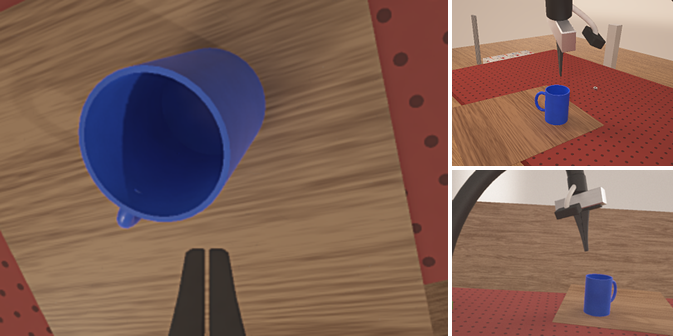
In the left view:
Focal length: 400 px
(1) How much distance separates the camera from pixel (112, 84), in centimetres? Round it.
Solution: It's 20cm away.
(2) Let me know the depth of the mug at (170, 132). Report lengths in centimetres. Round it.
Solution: Maybe 30cm.
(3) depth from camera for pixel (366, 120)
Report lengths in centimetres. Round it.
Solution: 27cm.
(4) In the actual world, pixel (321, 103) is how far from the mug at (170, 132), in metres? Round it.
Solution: Best guess: 0.11m.
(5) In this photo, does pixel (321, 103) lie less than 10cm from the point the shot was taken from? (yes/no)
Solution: no
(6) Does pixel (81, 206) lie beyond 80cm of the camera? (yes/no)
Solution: no
